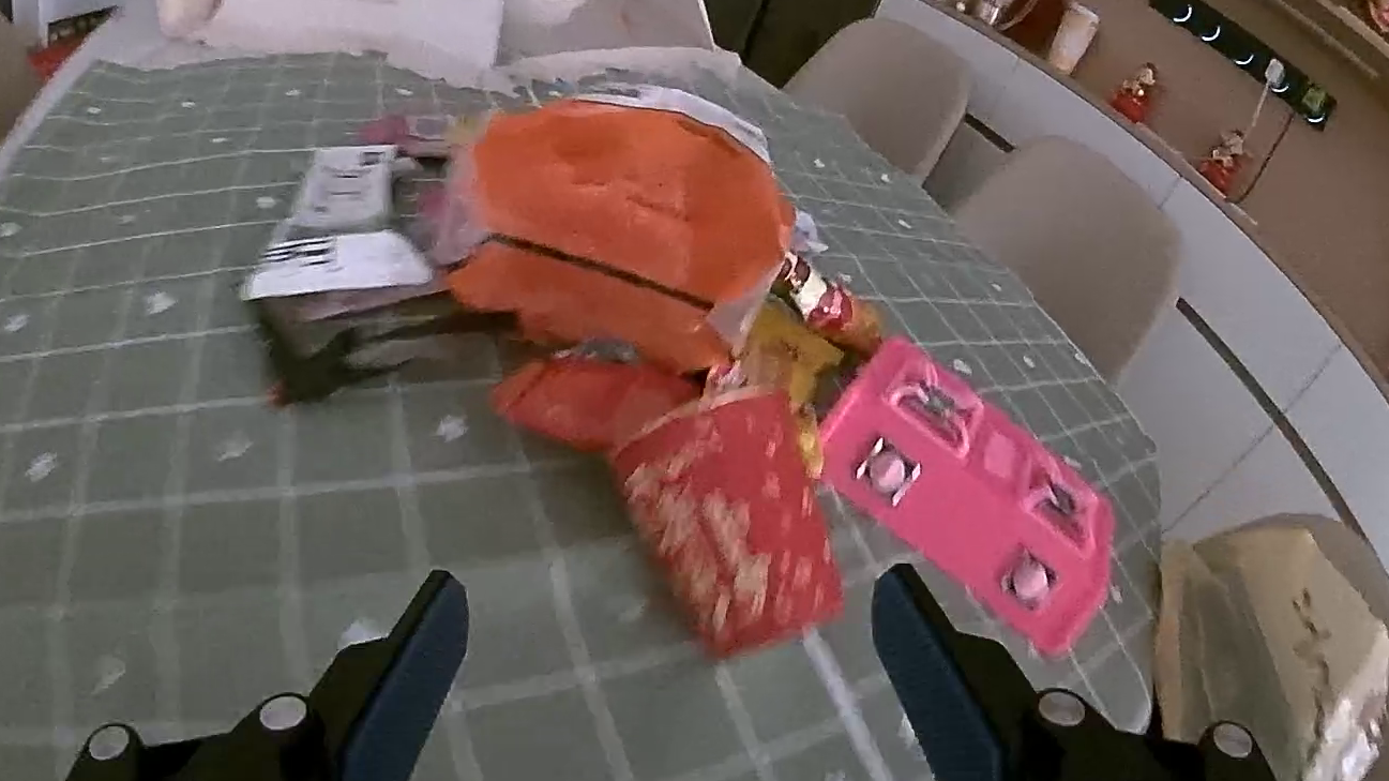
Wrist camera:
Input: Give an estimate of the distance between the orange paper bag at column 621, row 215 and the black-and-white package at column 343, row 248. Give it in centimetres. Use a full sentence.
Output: The real-world distance between the orange paper bag at column 621, row 215 and the black-and-white package at column 343, row 248 is approximately 12.3 centimetres.
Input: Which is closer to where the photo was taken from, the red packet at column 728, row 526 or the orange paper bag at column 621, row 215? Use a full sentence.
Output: Of the orange paper bag at column 621, row 215 and the red packet at column 728, row 526, the one nearer the lens is the red packet.
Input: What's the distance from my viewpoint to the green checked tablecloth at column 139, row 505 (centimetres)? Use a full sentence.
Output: In this image, the depth of the green checked tablecloth at column 139, row 505 is roughly 18.0 centimetres.
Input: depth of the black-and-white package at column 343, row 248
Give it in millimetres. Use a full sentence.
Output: Looking through the camera, the black-and-white package at column 343, row 248 is about 255 millimetres away.
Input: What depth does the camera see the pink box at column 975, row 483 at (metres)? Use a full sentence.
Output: The pink box at column 975, row 483 sits 0.282 metres from the camera.
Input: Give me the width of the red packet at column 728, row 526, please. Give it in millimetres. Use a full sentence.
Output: The span of the red packet at column 728, row 526 from edge to edge is 57 millimetres.
